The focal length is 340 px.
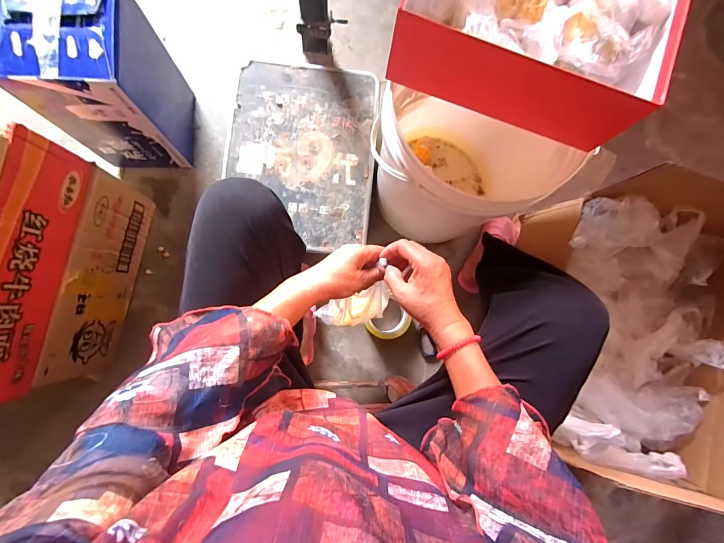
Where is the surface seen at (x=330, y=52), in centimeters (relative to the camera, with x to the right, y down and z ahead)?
(-7.5, -51.6, 80.2)

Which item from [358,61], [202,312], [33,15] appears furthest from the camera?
[358,61]

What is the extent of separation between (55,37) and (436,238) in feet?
2.368

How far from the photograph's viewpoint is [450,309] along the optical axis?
1.286ft

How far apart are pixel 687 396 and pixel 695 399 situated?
0.49 inches

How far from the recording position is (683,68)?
983mm

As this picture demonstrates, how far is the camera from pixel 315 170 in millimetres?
726

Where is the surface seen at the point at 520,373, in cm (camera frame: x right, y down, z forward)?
(17.9, 11.5, 38.4)

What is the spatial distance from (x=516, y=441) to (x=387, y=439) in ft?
0.408

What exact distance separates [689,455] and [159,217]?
3.857 feet

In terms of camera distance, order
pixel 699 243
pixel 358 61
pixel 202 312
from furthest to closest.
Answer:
pixel 358 61 > pixel 699 243 > pixel 202 312

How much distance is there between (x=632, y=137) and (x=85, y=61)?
1.186 meters

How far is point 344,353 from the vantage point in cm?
78.3

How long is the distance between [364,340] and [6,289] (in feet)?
1.995

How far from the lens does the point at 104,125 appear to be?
62.1 cm

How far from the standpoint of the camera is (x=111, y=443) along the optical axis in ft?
0.827

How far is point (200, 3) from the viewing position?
85.1 cm

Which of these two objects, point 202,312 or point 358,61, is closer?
point 202,312

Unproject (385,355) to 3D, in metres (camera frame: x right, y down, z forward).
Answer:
(0.054, 0.196, 0.798)

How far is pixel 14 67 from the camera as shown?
48.2 cm

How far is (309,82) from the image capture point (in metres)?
0.738

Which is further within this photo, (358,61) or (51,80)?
(358,61)

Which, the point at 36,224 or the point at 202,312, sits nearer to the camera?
the point at 202,312
